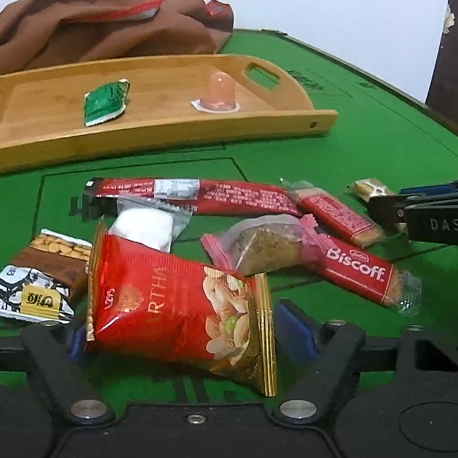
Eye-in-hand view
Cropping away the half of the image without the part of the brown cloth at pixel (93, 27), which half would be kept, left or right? left
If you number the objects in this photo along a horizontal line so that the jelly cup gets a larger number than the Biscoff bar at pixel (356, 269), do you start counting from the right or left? right
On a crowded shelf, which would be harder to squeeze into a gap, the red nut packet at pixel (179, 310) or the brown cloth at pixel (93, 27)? the brown cloth
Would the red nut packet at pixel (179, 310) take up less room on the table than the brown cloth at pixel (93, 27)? yes
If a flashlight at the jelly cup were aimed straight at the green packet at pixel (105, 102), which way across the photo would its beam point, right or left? left
